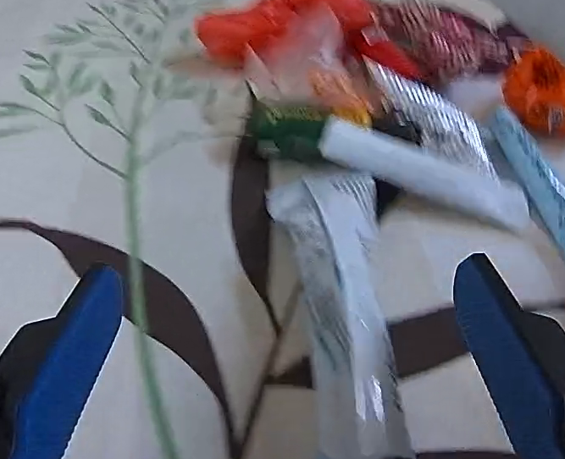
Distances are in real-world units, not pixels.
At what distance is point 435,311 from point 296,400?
0.195ft

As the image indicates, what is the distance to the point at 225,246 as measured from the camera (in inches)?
7.68

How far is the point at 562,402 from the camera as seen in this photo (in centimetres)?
7.2

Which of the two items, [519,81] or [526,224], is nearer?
[526,224]

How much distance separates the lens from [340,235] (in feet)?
0.518

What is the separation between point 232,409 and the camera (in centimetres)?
15.0

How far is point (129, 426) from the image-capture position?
14.4cm

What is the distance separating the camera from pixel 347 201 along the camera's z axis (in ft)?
0.585

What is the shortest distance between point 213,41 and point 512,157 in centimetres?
16.4

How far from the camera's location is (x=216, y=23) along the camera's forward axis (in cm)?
25.9

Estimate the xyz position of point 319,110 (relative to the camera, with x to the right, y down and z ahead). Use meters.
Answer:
(0.016, -0.051, 0.218)

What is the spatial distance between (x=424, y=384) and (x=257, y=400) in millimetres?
52

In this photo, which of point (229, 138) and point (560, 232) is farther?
point (229, 138)

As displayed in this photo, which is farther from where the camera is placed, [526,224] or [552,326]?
[526,224]

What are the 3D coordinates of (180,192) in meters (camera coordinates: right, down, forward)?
(-0.042, -0.015, 0.214)

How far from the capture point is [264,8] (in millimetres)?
261

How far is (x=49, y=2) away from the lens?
0.351 meters

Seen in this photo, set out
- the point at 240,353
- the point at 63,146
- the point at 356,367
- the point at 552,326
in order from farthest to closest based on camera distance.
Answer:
the point at 63,146 > the point at 240,353 > the point at 356,367 > the point at 552,326

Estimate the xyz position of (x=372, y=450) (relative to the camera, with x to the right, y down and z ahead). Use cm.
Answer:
(1.9, 4.9, 10.6)

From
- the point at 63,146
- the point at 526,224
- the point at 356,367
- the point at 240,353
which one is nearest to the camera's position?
the point at 356,367

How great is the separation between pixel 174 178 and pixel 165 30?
148 mm

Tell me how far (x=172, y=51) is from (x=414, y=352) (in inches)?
8.93

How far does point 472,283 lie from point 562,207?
124 millimetres
